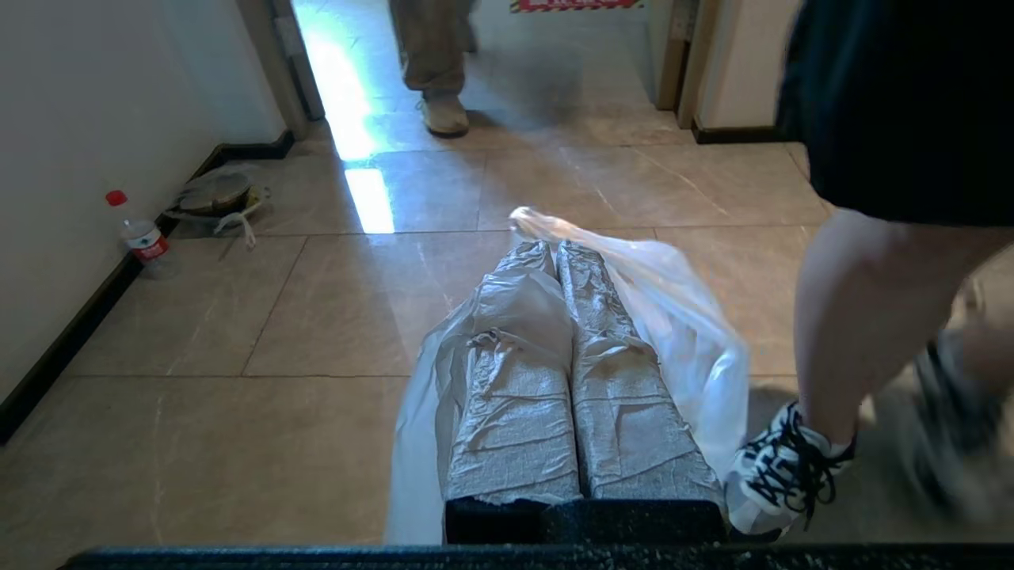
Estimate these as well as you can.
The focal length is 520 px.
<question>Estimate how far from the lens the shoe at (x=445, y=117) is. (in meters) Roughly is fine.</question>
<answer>1.5 m</answer>
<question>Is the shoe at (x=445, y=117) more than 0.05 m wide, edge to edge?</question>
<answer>Yes</answer>
